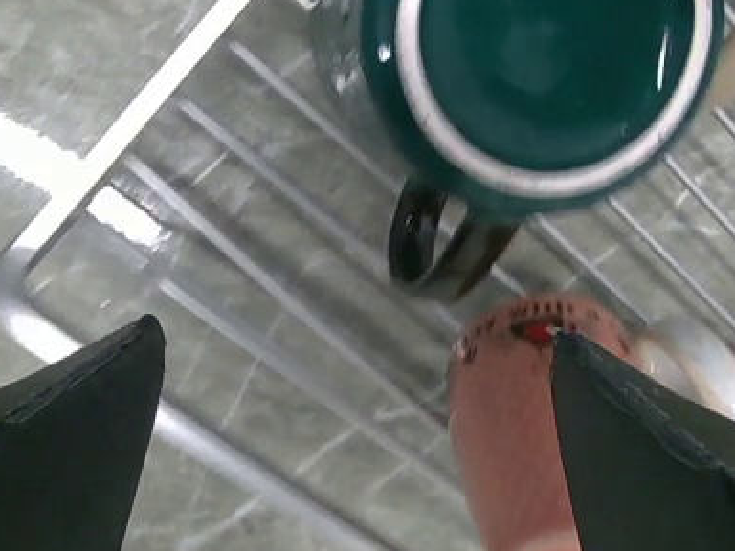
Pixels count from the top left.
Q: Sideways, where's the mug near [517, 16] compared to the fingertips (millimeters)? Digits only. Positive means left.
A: -32
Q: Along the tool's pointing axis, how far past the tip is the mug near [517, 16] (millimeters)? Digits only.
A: 54
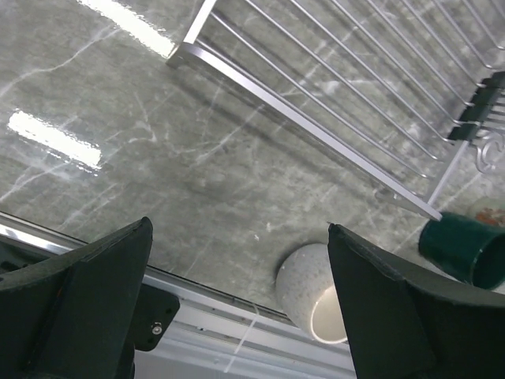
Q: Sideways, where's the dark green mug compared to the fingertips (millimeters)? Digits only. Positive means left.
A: -277
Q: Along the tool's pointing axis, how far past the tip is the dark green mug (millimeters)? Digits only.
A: 118
